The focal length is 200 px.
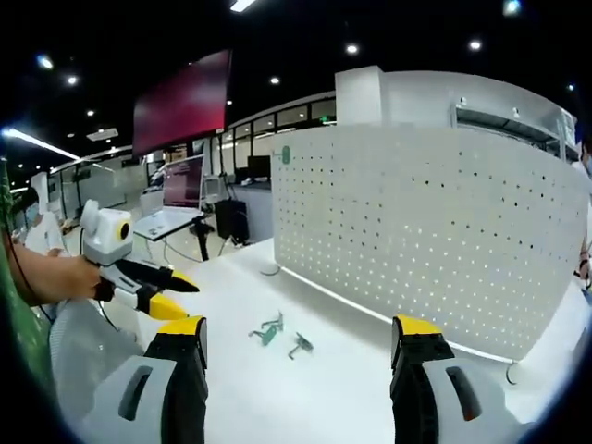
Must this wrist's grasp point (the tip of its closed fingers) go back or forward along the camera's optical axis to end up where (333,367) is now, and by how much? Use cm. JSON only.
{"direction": "forward", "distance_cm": 12.6}

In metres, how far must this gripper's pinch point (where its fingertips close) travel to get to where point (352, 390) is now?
0.21

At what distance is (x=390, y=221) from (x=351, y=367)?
0.25 metres

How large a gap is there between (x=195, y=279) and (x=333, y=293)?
38.1cm

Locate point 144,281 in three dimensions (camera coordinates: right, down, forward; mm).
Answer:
(-224, 77, 211)

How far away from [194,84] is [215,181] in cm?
483.0

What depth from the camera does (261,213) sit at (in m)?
2.46

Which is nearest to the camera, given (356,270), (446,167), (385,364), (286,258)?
(446,167)

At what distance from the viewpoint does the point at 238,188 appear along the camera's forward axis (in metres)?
2.67

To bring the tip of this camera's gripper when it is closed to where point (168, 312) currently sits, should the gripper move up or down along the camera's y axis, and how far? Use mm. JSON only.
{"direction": "down", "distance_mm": 39}

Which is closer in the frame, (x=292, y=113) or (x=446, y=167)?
(x=446, y=167)

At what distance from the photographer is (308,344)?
0.29m

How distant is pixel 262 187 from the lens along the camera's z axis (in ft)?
8.25

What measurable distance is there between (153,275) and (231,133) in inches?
239.27

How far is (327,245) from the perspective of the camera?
414mm

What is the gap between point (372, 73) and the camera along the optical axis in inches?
74.94

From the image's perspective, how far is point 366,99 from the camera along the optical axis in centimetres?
210.9

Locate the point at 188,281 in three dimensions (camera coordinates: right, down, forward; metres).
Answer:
(-0.163, 0.078, 0.246)

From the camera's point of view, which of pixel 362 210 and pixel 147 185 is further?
pixel 147 185

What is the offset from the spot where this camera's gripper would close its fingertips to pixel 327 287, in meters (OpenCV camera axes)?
(0.056, 0.083, 0.317)

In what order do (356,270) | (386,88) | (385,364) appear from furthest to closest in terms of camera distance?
(386,88)
(356,270)
(385,364)

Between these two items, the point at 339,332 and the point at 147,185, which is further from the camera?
the point at 147,185

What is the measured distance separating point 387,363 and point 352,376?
0.07 m

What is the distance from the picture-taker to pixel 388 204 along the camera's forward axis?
0.30 m

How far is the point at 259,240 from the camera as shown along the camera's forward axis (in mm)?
2597

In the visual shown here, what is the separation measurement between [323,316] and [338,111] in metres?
2.88

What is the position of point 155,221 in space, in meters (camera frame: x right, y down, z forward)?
(-0.609, -0.031, 0.668)
